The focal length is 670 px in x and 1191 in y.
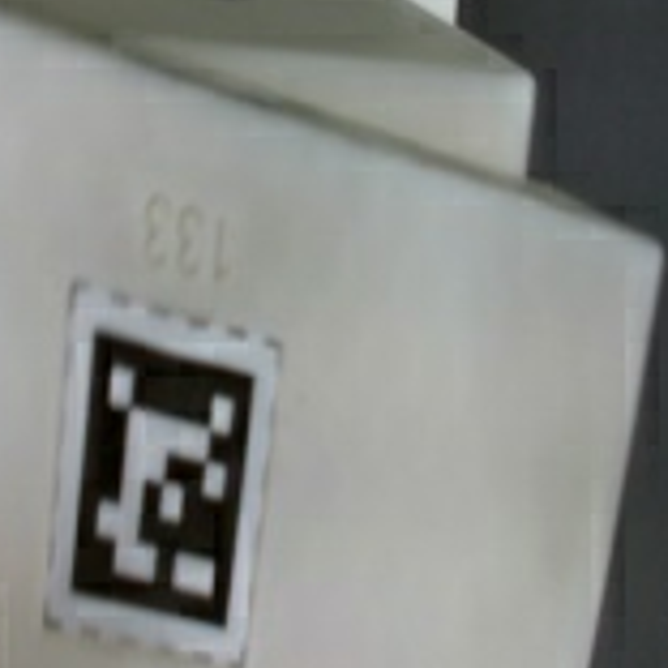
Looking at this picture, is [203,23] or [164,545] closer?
[164,545]

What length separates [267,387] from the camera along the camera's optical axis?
0.083 meters

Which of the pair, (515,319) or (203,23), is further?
(203,23)

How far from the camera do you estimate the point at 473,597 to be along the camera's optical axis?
3.67 inches

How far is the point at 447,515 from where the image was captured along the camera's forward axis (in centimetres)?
9.1

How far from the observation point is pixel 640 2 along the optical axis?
0.259 m

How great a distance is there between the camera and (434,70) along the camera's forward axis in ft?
0.372

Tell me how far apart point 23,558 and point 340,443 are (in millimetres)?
40

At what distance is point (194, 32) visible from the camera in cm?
11.3

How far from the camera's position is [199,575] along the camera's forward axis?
0.086 meters

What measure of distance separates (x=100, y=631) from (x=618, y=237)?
71 millimetres

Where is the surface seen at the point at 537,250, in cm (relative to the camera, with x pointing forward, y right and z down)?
(8.7, 2.5, -0.6)

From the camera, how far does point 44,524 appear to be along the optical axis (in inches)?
3.20

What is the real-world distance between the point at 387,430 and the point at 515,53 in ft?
0.626

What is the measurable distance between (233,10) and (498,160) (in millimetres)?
59

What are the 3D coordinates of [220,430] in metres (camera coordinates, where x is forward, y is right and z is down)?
(0.083, -0.014, 0.007)

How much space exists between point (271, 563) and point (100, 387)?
2.5 cm

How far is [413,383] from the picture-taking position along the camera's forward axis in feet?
0.284

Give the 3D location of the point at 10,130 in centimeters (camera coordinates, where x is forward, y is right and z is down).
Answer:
(7.3, -3.6, -1.3)

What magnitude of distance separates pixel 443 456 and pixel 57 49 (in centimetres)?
5.4

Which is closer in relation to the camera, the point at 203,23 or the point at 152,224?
the point at 152,224
